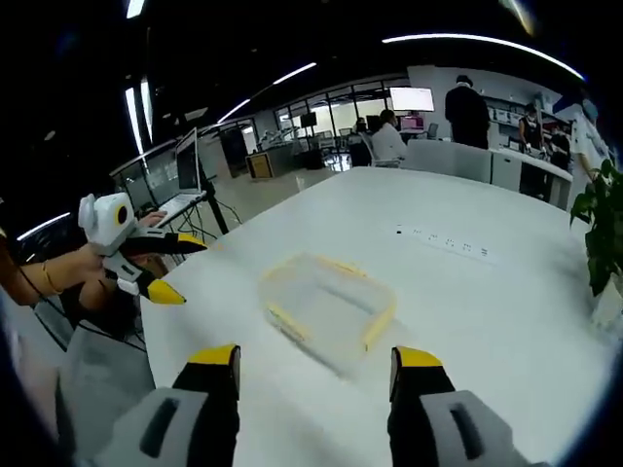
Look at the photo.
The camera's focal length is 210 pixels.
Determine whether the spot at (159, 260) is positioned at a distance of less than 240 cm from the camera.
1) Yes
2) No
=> 1
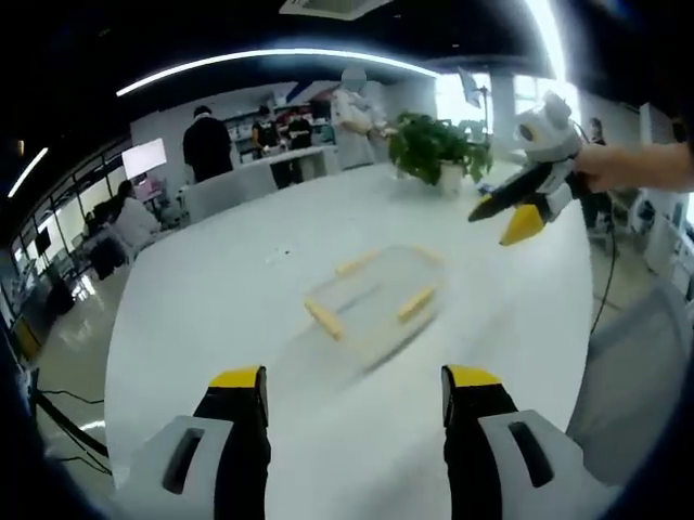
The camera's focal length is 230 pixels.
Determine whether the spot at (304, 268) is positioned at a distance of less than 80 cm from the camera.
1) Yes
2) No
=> 1
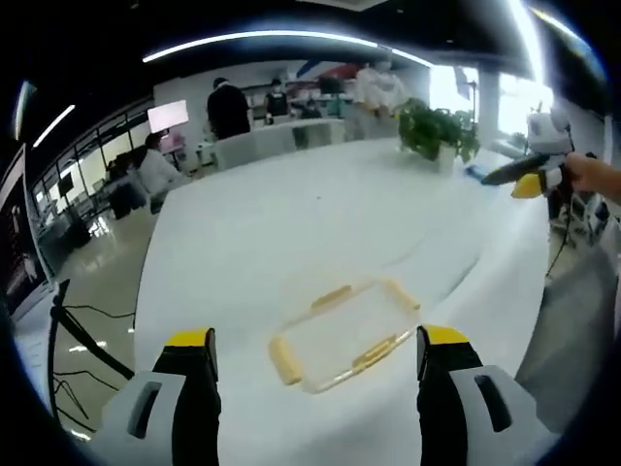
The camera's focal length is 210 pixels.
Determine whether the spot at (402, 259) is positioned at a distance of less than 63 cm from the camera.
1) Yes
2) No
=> 1
